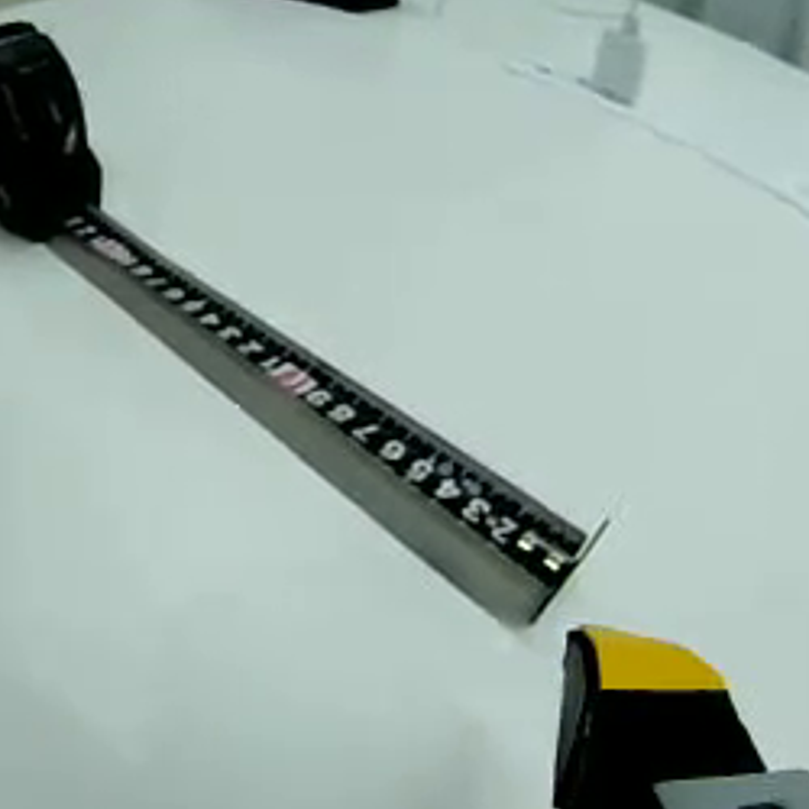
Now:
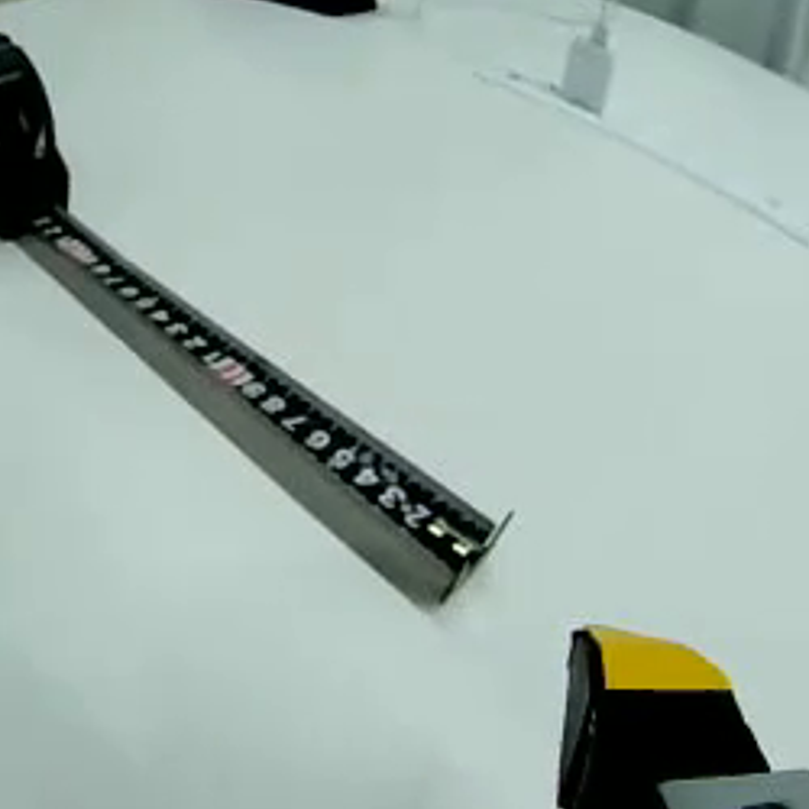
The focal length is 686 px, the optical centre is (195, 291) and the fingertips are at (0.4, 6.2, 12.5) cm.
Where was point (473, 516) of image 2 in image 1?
[562, 527]
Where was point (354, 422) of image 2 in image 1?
[430, 430]
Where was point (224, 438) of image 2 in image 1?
[283, 446]
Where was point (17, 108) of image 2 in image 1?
[47, 97]
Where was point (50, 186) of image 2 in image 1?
[81, 183]
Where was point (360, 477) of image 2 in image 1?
[441, 489]
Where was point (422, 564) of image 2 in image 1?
[508, 579]
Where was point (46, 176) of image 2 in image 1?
[78, 173]
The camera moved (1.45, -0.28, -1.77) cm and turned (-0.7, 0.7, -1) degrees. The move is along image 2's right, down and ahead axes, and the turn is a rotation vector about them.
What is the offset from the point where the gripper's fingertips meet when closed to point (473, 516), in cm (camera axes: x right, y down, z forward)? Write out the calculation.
Same point in image 1: (562, 527)
Lens distortion: too large to triangulate
Depth by eye ~ 17.8 cm
Right of the camera ~ 8.0 cm
Down from the camera ~ 6.4 cm
From the fingertips = (right, down, depth) - fingertips = (8.0, 6.4, 17.8) - (0.4, 6.2, 12.5) = (7.6, 0.2, 5.3) cm
Between the fingers? no
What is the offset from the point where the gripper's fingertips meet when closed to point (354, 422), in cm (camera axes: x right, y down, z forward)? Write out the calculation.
Same point in image 1: (430, 430)
Lens distortion: too large to triangulate
Depth by eye ~ 21.0 cm
Right of the camera ~ 5.0 cm
Down from the camera ~ 4.1 cm
From the fingertips = (right, down, depth) - fingertips = (5.0, 4.1, 21.0) - (0.4, 6.2, 12.5) = (4.6, -2.1, 8.5) cm
Between the fingers? no
